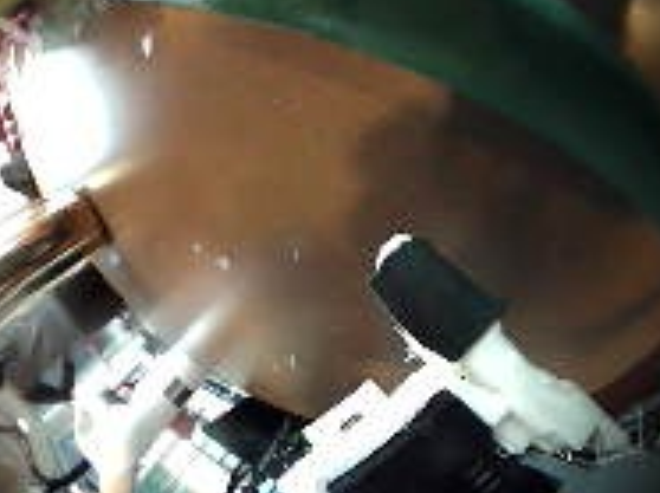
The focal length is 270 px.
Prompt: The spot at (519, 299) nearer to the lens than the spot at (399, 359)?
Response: yes

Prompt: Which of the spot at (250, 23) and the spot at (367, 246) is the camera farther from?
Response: the spot at (367, 246)

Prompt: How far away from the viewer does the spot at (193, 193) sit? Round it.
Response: approximately 15 centimetres

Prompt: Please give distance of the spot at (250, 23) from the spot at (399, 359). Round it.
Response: approximately 20 centimetres

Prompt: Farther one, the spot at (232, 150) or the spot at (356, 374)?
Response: the spot at (356, 374)

